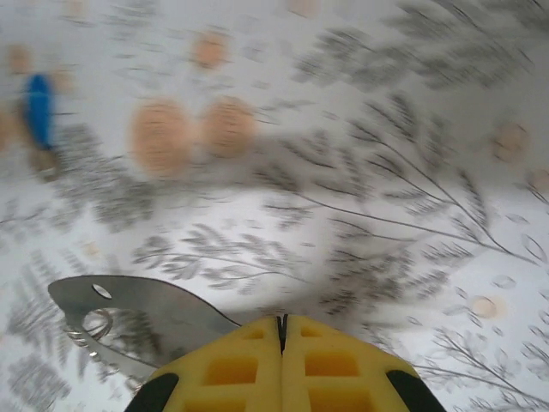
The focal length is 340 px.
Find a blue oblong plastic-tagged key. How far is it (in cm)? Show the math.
Pixel: (39, 89)
Endpoints: (39, 75), (39, 147)
Size in pixels = 147 - 75 = 72 px
Actual size ≈ 4.4 cm
Distance from the camera = focal length * actual size / size in pixels = 340 * 4.4 / 72 = 20.8 cm
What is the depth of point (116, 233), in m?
0.205
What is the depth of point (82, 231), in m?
0.215
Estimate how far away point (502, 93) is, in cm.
12.2
